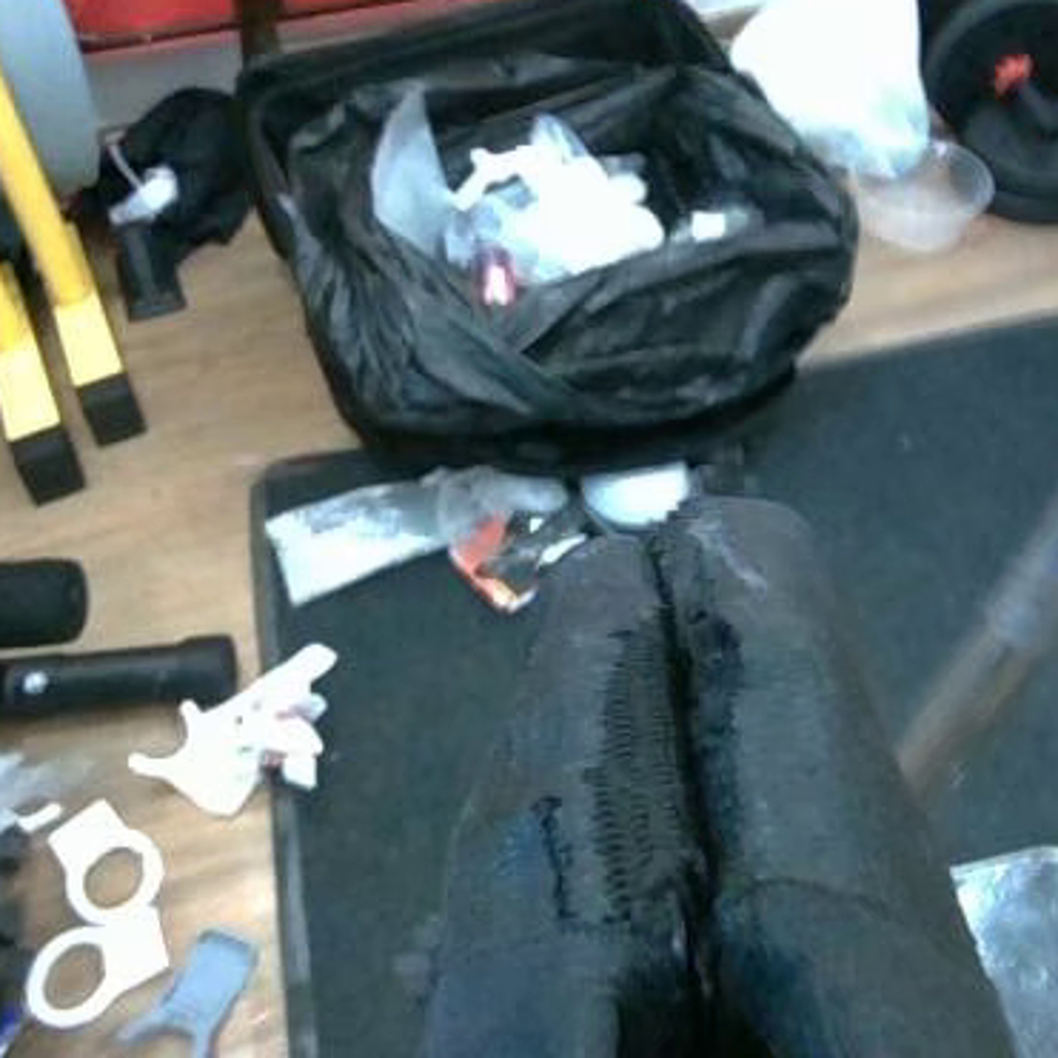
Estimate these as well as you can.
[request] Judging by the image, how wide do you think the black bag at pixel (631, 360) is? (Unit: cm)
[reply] 46.2
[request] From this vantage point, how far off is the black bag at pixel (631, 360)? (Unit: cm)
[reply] 94.8
